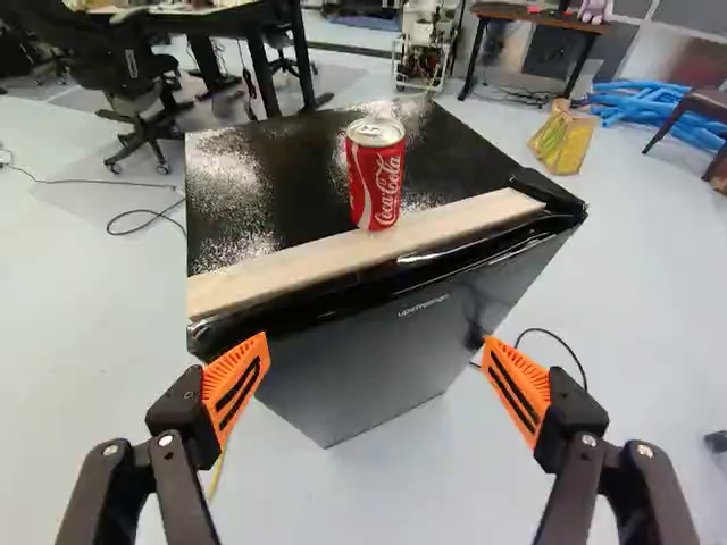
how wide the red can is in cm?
5.6
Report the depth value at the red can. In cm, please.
26.1
